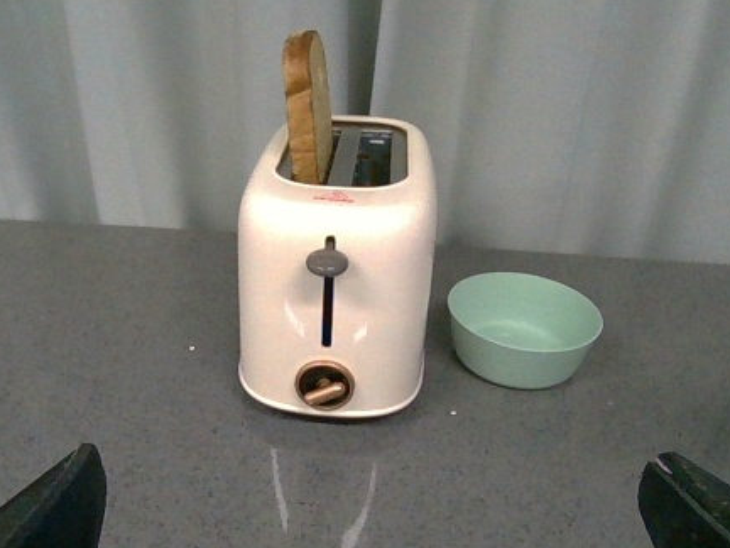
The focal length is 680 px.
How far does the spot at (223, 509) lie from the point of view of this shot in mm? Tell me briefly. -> 392 mm.
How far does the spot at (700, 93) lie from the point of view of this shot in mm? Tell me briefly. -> 674 mm.
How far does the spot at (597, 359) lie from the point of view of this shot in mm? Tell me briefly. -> 572 mm.
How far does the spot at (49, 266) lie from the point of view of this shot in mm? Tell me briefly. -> 668 mm.
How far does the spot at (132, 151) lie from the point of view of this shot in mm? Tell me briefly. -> 708 mm.
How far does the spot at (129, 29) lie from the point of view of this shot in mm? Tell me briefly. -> 647 mm.
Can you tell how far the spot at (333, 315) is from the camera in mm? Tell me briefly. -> Around 416 mm.
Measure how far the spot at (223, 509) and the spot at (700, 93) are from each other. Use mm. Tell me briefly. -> Estimated: 578 mm.
